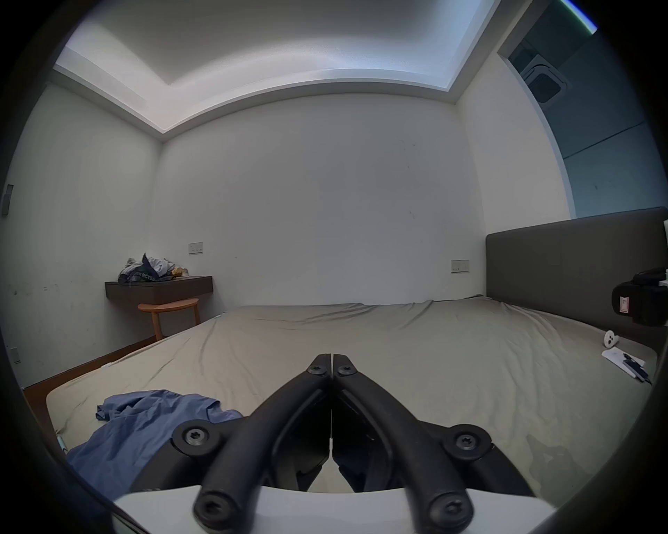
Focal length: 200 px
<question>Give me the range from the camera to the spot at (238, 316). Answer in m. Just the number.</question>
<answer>1.140</answer>
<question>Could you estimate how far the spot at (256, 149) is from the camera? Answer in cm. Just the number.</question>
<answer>141.1</answer>
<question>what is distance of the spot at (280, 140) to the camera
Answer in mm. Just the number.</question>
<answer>1397</answer>
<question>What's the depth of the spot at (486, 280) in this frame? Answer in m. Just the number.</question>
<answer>1.301</answer>
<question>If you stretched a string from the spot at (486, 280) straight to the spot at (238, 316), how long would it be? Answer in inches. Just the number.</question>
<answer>73.1</answer>
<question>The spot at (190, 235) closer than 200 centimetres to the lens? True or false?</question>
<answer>true</answer>
